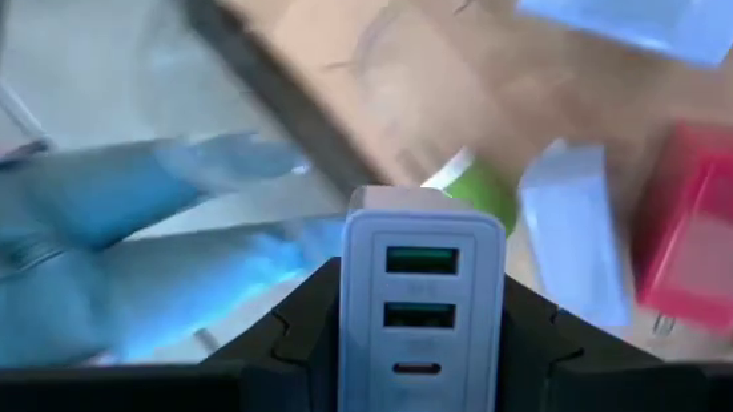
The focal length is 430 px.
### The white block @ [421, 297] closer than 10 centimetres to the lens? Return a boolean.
true

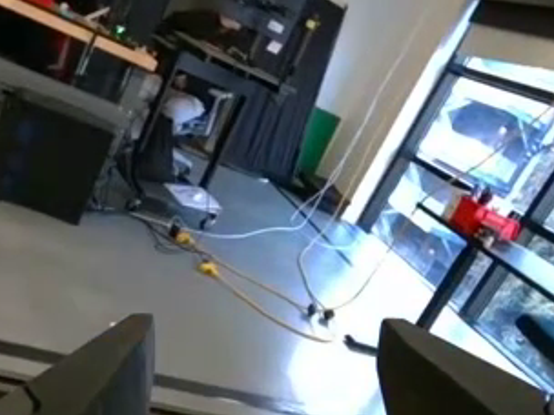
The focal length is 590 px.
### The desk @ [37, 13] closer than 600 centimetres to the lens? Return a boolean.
true

